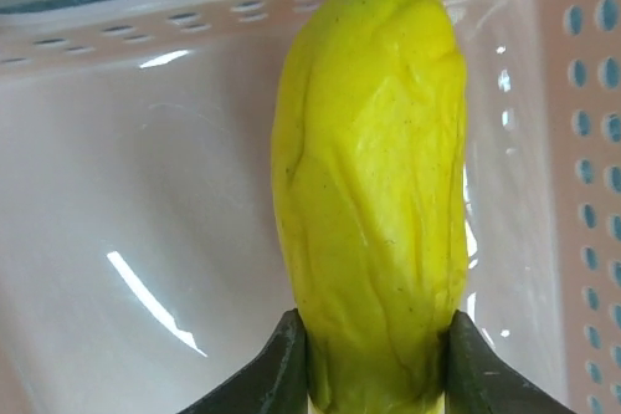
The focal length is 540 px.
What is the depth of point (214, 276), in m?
0.18
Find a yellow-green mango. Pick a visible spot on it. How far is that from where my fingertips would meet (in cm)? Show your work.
Where the fingertips would meet: pixel (382, 322), depth ≈ 14.9 cm
Yellow-green mango: pixel (374, 204), depth ≈ 10.9 cm
Forward = object depth - fingertip depth = 10.9 - 14.9 = -4.0 cm
Right of the fingertips ≈ -0.1 cm
Down from the fingertips ≈ -2.9 cm
Distance = √(forward² + right² + down²) = √((-4.0)² + (-0.1)² + (-2.9)²) = 4.9 cm
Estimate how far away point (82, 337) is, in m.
0.17
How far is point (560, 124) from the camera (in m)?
0.17
